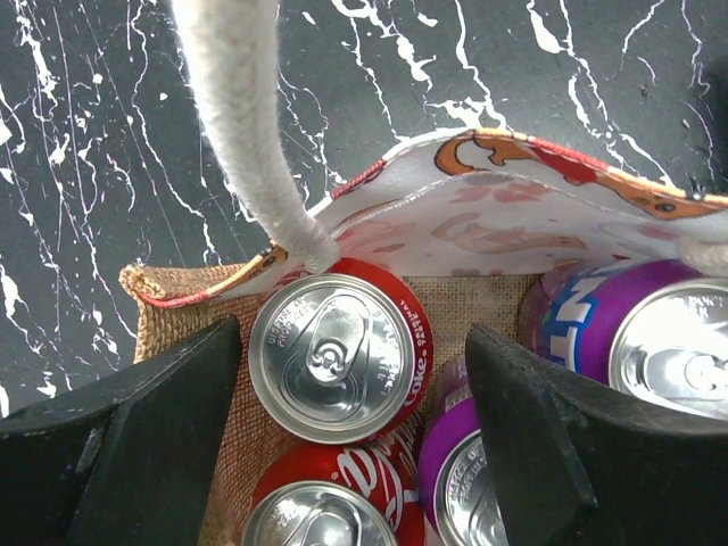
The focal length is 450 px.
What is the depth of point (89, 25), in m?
0.283
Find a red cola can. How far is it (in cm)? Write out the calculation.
Position in the image: (378, 469)
Opposite edges: (259, 482), (415, 478)
Size in pixels = √((415 - 259)² + (482 - 478)²) = 156 px
Real size ≈ 5.4 cm
Distance from the camera = focal length · real size / size in pixels = 450 · 5.4 / 156 = 15.6 cm
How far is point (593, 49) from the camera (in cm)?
23.4
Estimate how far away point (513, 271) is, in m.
0.232
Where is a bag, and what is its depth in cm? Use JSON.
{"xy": [476, 243], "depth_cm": 19.7}
